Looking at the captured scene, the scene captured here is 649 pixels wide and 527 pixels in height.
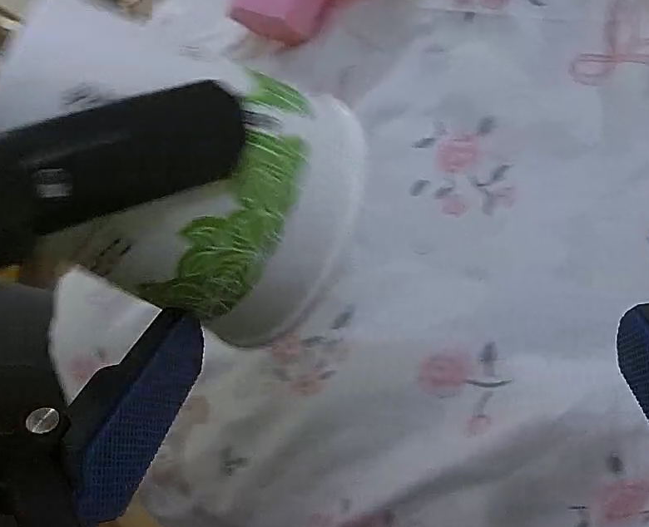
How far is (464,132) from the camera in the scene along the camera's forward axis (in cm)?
22.0

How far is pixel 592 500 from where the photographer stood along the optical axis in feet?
0.495

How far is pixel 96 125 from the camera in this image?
7.5 centimetres

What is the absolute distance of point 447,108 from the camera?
0.743ft

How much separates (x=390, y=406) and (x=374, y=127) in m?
0.133

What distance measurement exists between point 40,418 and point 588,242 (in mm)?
185

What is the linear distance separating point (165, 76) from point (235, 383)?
191 mm

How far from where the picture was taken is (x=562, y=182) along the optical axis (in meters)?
0.190

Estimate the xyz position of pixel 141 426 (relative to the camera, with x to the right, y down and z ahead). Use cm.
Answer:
(-3.5, 3.2, 9.1)

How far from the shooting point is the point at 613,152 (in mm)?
179

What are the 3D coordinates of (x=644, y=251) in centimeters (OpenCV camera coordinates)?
(11.8, 0.0, 16.5)

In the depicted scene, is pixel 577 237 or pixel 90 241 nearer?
pixel 90 241

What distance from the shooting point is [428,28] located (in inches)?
9.36

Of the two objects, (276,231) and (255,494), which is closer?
(276,231)

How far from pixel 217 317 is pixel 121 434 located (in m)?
0.036

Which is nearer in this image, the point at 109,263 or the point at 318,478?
the point at 109,263

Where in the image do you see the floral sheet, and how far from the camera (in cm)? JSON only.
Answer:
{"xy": [515, 194], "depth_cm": 20.1}

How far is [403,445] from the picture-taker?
0.200 metres
